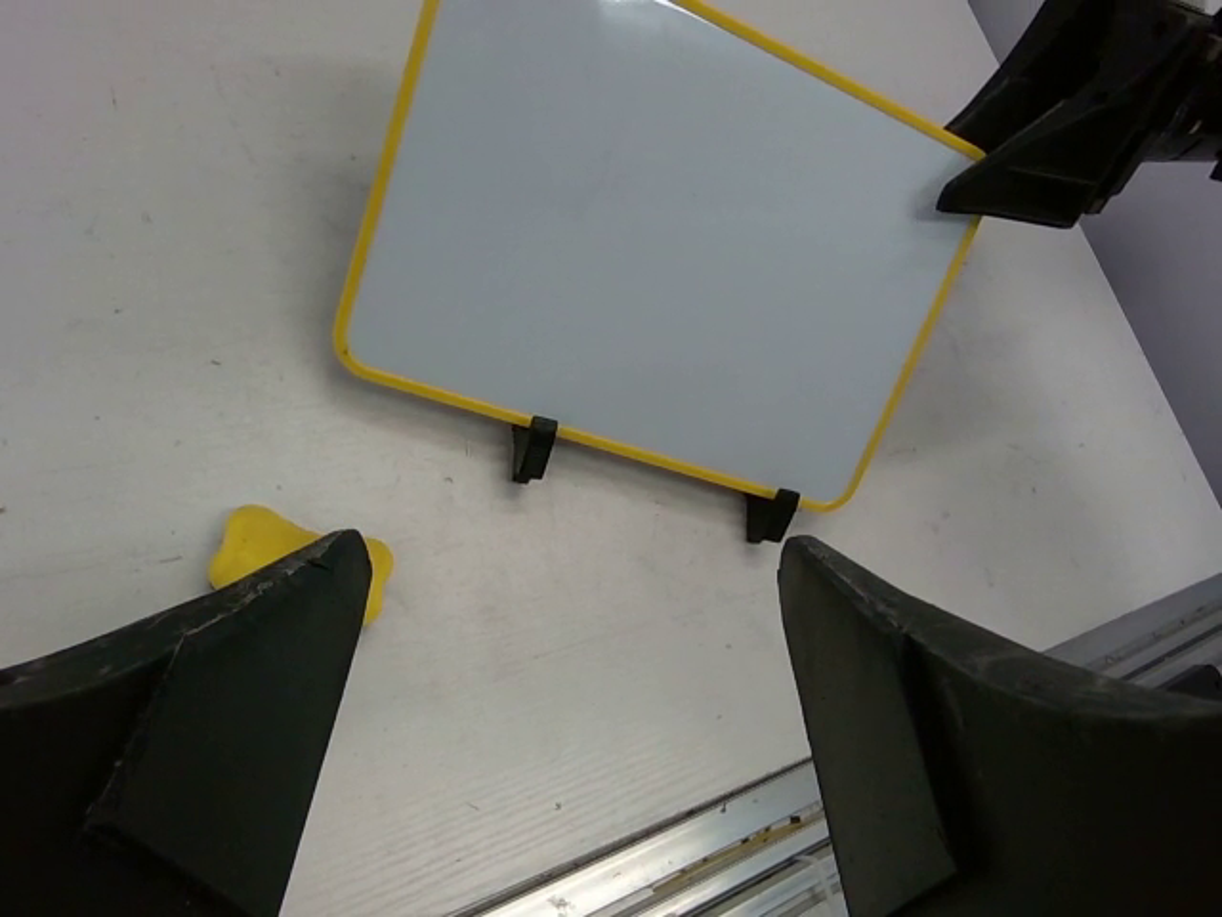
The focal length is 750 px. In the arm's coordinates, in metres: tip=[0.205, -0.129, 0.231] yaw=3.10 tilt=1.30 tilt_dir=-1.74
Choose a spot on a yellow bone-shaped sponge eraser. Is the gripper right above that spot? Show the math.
Yellow bone-shaped sponge eraser: pixel (260, 535)
Where the gripper would land: (381, 674)
Gap right in the image ≈ -0.060 m
Gap up in the image ≈ 0.053 m
Image right, in the arm's axes = (cos(yaw), sin(yaw)) = (cos(3.10), sin(3.10)) = (-0.999, 0.042)
Image up, in the arm's axes = (-sin(yaw), cos(yaw)) = (-0.042, -0.999)
Move = gap right × image right + gap up × image up = -0.060 × (-0.999, 0.042) + 0.053 × (-0.042, -0.999) = (0.058, -0.055) m
New position = tip + move = (0.205, -0.129) + (0.058, -0.055) = (0.263, -0.184) m
Distance to move = √(0.058² + (-0.055)²) = 0.080 m
Lined up (within 0.02 m)? 0.080 ≥ 0.02, so no
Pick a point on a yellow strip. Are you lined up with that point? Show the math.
Yellow strip: pixel (354, 272)
Where the gripper would land: (381, 674)
Gap right in the image ≈ -0.040 m
Gap up in the image ≈ 0.172 m
Image right, in the arm's axes = (cos(yaw), sin(yaw)) = (cos(3.10), sin(3.10)) = (-0.999, 0.042)
Image up, in the arm's axes = (-sin(yaw), cos(yaw)) = (-0.042, -0.999)
Move = gap right × image right + gap up × image up = -0.040 × (-0.999, 0.042) + 0.172 × (-0.042, -0.999) = (0.033, -0.174) m
New position = tip + move = (0.205, -0.129) + (0.033, -0.174) = (0.238, -0.303) m
Distance to move = √(0.033² + (-0.174)²) = 0.177 m
Lined up (within 0.02 m)? 0.177 ≥ 0.02, so no
